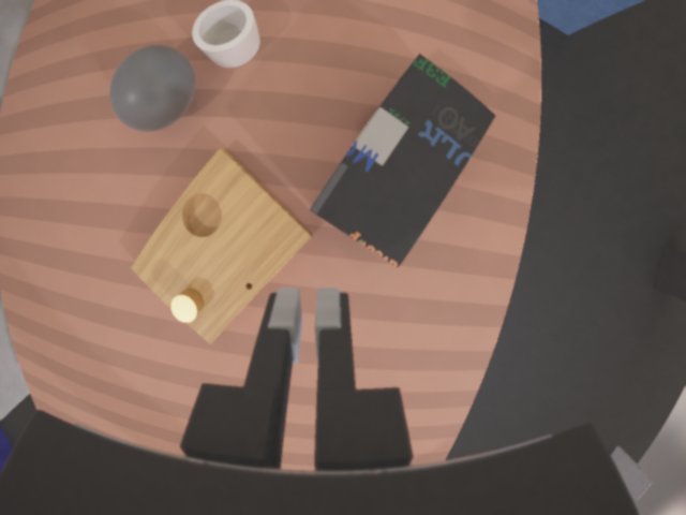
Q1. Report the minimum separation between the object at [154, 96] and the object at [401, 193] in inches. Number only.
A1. 3.9

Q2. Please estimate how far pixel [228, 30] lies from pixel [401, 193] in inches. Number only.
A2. 6.5

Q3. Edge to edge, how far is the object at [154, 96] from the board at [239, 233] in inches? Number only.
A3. 1.3

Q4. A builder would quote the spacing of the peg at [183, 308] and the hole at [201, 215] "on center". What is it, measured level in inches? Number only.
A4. 2.3

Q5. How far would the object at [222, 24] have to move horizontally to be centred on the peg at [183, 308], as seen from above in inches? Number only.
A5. 7.1

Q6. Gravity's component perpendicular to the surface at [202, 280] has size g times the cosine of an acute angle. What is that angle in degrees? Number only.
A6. 0

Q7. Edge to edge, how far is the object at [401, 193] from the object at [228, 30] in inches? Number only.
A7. 3.6

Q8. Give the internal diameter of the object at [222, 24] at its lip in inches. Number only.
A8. 1.2

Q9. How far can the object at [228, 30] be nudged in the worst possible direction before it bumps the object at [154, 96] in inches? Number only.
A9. 0.4

